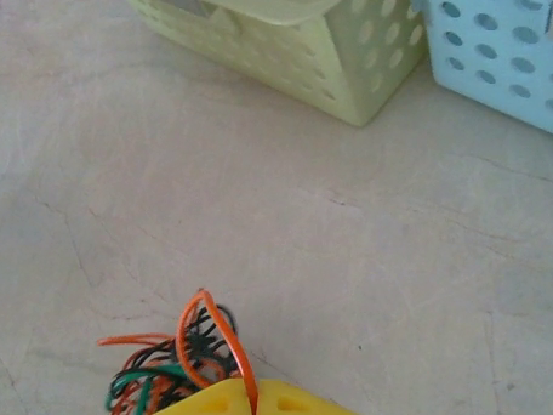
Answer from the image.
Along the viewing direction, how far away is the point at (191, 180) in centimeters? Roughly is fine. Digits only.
27
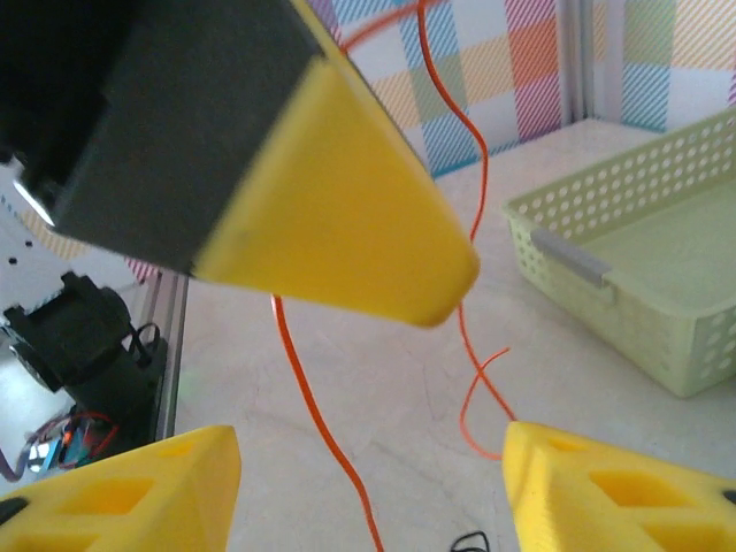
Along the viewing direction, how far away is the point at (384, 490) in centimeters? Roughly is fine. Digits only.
31
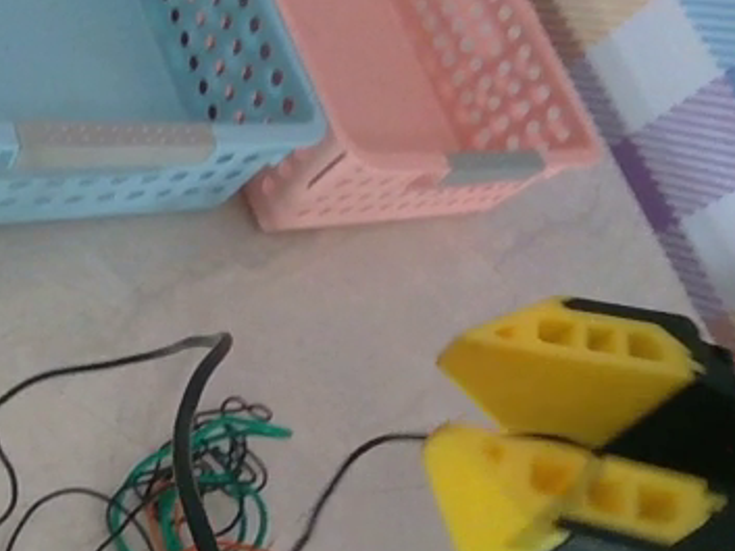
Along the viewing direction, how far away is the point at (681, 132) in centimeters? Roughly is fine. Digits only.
74
